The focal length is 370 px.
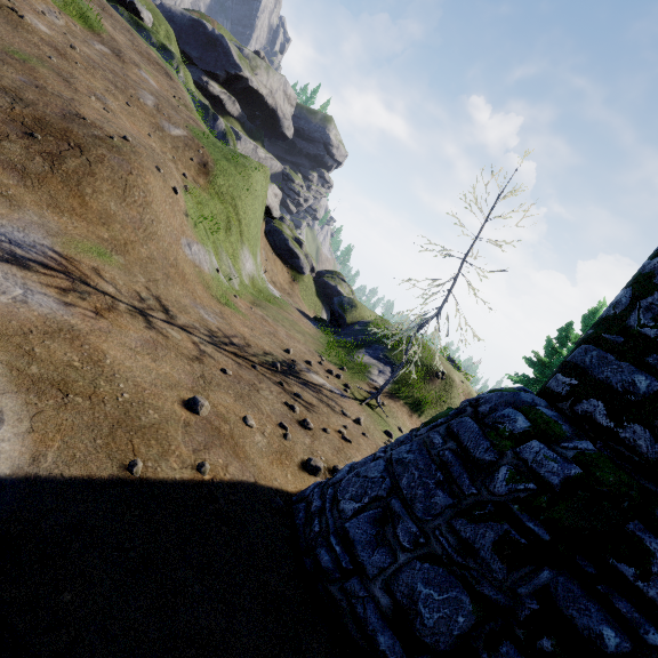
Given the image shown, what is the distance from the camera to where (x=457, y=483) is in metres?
3.74

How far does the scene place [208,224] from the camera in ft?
55.0

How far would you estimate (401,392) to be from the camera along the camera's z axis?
15033 millimetres

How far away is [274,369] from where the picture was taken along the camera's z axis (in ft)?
31.5

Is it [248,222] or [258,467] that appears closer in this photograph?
[258,467]

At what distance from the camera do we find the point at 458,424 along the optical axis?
4.22 m

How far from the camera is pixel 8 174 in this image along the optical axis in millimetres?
8099

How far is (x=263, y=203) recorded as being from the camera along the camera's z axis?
92.3 ft

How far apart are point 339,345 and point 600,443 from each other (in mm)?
15785

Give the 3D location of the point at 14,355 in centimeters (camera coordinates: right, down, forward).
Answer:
(-336, 28, 405)

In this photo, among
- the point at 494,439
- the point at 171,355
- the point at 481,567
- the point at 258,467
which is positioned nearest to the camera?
the point at 481,567

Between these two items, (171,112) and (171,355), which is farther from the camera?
(171,112)

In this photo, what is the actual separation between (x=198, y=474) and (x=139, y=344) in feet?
9.65

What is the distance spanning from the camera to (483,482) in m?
3.64

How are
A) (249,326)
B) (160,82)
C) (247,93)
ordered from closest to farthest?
(249,326), (160,82), (247,93)

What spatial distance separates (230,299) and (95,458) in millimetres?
10509

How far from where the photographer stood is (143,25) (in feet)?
129

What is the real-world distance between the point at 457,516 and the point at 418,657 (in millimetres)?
1303

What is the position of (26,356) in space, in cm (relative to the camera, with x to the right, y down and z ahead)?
(-330, 30, 414)

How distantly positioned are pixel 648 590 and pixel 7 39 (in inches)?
805

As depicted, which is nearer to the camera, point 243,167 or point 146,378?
point 146,378

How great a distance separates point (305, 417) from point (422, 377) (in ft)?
32.5

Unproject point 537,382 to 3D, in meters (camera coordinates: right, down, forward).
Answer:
(16.09, 4.08, 27.74)
